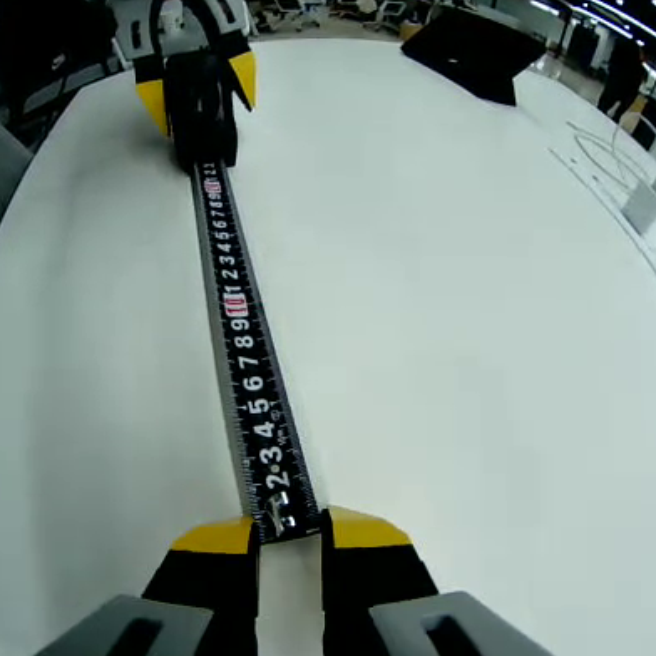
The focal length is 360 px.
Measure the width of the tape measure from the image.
2.5 cm.
